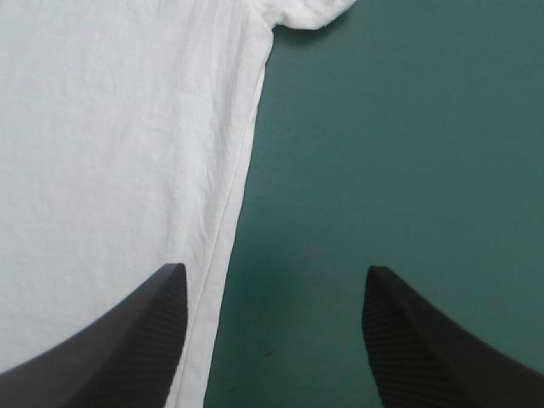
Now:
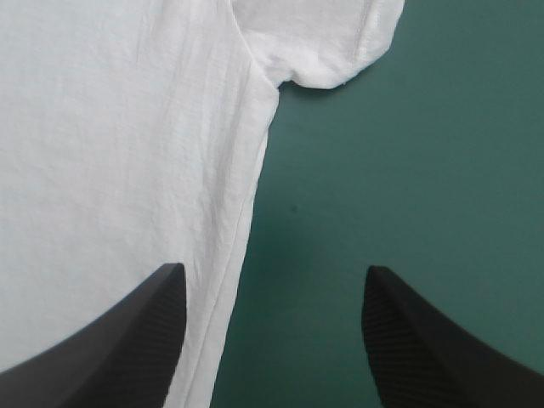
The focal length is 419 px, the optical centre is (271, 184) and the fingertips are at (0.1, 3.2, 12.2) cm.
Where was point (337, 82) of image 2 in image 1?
[320, 23]
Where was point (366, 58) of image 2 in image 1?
[342, 3]
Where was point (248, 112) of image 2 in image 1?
[248, 50]
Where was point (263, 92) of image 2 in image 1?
[260, 32]
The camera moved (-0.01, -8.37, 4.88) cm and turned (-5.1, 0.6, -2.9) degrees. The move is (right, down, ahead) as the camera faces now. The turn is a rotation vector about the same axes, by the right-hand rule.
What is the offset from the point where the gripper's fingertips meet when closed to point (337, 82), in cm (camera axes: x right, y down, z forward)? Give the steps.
In image 1: (320, 23)
Lens distortion: small
Corrected for the turn = (320, 23) rotated by (5.1, -0.6, 2.9) degrees = (327, -18)
Parallax in y = -18 − 82 = -100 px
Pixels from centre = -18 − 184 = -202 px
Depth = (focal length × move down − pixels from centre × move ahead) / parallax = (419 × (-8.37) − (-202) × 4.88) / (-100) = (-3507.03 − (-985.76)) / (-100) = -2521.27 / (-100) = 25.2 cm
Right of the camera = (x − centre x) × depth / focal length = (337 − 271) × 25.2 / 419 = 4.0 cm
Down from the camera = (y − centre y) × depth / focal length = (82 − 184) × 25.2 / 419 = -6.1 cm
Offset = (right, down, depth) − fingertips = (4.0, -6.1, 25.2) − (0.1, 3.2, 12.2) = (3.9, -9.3, 13.0) cm
Between the fingers? no
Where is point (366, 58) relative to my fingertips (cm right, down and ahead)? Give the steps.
In image 1: (342, 3)
Lens distortion: small
Corrected for the turn = (342, 3) rotated by (5.1, -0.6, 2.9) degrees = (351, -39)
Parallax in y = -39 − 58 = -97 px
Pixels from centre = -39 − 184 = -223 px
Depth = (focal length × move down − pixels from centre × move ahead) / parallax = (419 × (-8.37) − (-223) × 4.88) / (-97) = (-3507.03 − (-1088.24)) / (-97) = -2418.79 / (-97) = 24.9 cm
Right of the camera = (x − centre x) × depth / focal length = (366 − 271) × 24.9 / 419 = 5.6 cm
Down from the camera = (y − centre y) × depth / focal length = (58 − 184) × 24.9 / 419 = -7.5 cm
Offset = (right, down, depth) − fingertips = (5.6, -7.5, 24.9) − (0.1, 3.2, 12.2) = (5.5, -10.7, 12.7) cm
Between the fingers? no
